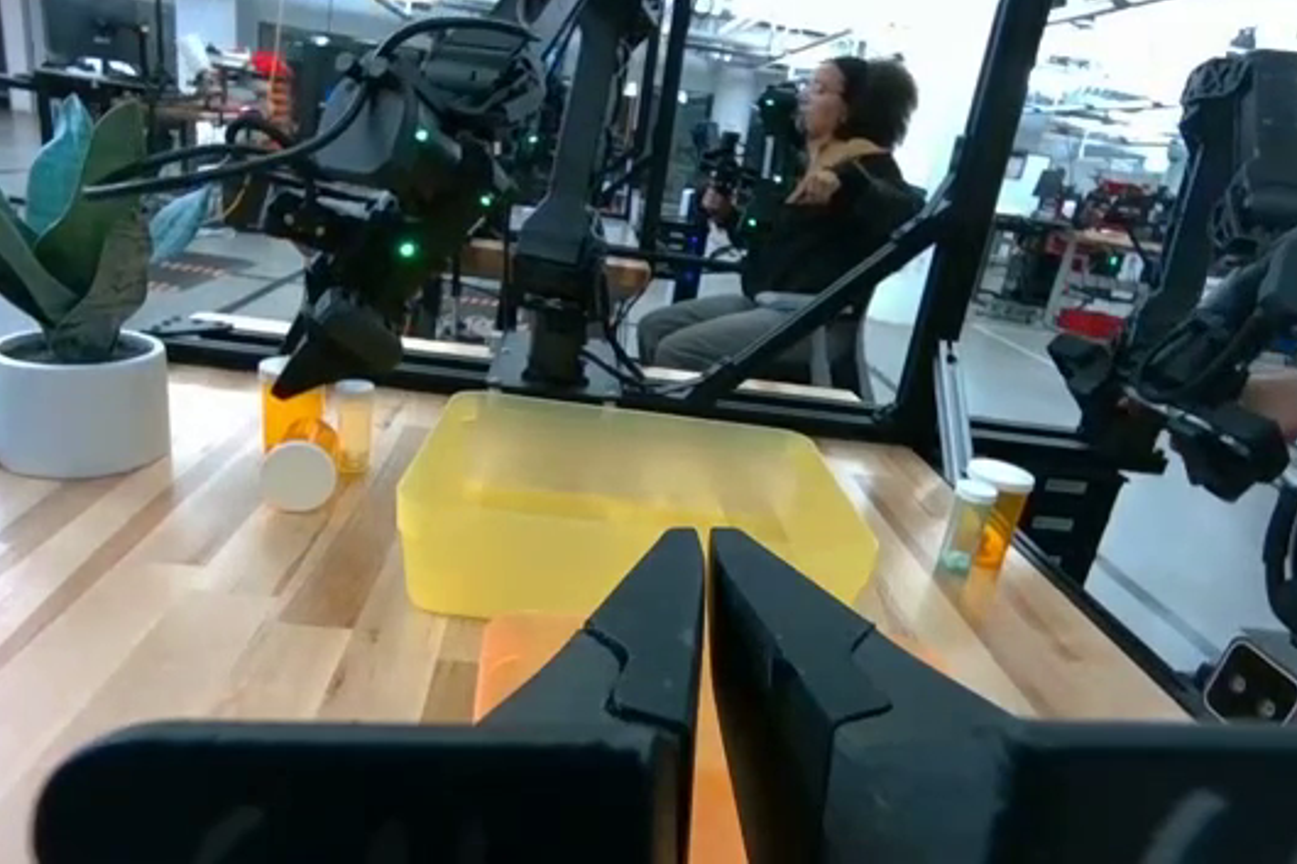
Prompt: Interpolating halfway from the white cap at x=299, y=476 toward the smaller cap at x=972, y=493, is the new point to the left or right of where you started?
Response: right

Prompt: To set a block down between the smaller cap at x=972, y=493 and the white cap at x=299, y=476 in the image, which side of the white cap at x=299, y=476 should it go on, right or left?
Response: right

